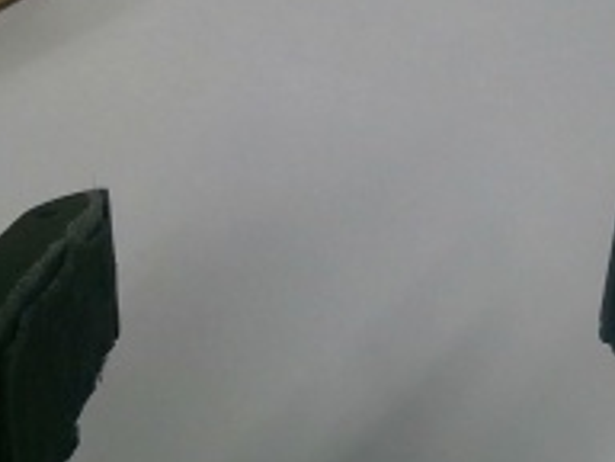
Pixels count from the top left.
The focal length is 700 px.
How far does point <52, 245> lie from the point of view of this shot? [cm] 8.0 cm
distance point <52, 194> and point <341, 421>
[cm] 9.8 cm
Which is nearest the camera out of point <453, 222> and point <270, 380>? point <270, 380>
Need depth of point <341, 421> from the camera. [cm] 16.0 cm
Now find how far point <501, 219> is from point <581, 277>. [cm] 2.6 cm
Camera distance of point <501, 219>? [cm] 19.3 cm
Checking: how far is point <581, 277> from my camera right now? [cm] 18.5 cm
